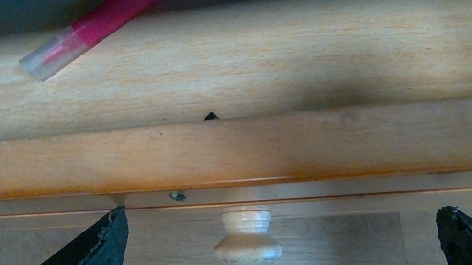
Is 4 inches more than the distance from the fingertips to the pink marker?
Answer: Nope
